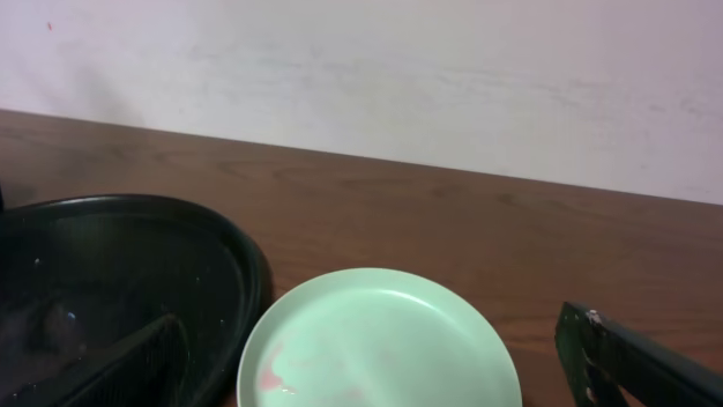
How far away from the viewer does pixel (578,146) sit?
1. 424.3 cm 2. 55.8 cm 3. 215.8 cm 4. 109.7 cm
2
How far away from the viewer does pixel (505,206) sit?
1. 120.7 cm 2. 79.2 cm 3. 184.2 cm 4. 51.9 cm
4
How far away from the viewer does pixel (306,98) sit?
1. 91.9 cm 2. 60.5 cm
2
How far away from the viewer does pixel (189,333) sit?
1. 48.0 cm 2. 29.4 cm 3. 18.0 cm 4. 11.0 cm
2
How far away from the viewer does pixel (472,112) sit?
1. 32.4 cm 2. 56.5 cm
2
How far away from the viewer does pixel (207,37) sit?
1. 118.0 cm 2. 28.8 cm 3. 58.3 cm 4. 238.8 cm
3
